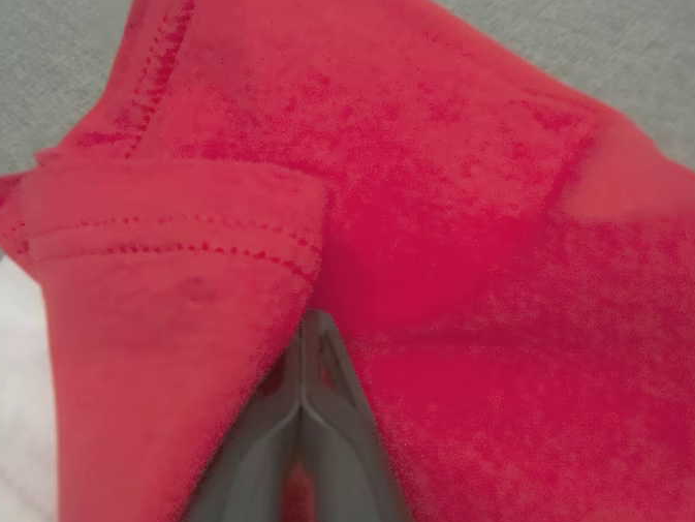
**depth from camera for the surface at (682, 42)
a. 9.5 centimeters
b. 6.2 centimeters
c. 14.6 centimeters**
c. 14.6 centimeters

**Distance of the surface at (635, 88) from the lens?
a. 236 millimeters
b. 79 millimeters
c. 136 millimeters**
c. 136 millimeters

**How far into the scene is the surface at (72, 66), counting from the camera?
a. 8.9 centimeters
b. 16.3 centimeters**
b. 16.3 centimeters

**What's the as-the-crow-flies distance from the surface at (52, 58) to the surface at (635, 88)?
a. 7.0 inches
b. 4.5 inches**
a. 7.0 inches

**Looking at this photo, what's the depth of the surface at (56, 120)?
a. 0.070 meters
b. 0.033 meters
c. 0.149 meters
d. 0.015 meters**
c. 0.149 meters

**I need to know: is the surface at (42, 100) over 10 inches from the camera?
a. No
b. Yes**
a. No

